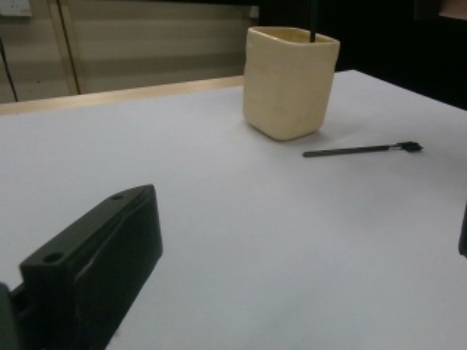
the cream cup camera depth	32.4 centimetres
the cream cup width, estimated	9.7 centimetres
